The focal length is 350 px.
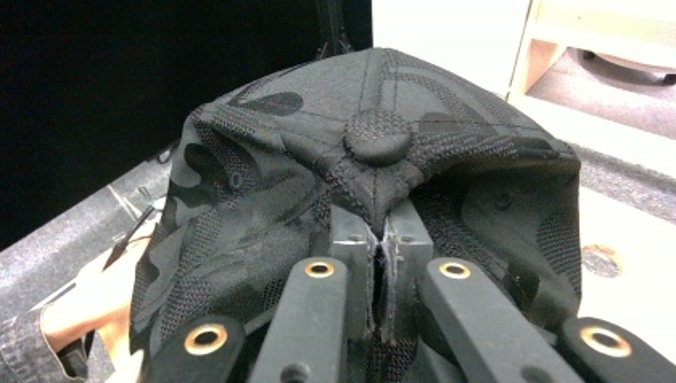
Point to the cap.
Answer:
[263, 192]

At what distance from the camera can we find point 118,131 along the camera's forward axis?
4.456 feet

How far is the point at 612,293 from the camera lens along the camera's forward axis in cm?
40.6

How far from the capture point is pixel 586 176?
1.26 metres

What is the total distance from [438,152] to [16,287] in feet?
5.82

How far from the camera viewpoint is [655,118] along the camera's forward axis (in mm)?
1397

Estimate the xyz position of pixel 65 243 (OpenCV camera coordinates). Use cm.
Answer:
(-112.4, 21.6, 142.2)

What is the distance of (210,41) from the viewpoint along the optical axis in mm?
1426

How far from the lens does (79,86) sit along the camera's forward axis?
1.18 metres

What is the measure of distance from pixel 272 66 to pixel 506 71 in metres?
1.05

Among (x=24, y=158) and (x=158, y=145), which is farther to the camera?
(x=158, y=145)

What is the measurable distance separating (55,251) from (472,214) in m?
1.77

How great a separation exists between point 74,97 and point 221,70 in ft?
1.85

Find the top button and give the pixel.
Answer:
(379, 139)

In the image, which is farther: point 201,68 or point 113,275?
point 201,68

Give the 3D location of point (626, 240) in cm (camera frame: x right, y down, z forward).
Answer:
(37.3, 6.3, 44.8)

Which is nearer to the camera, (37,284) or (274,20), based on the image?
(37,284)

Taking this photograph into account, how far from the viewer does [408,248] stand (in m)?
0.08

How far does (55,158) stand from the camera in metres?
1.25
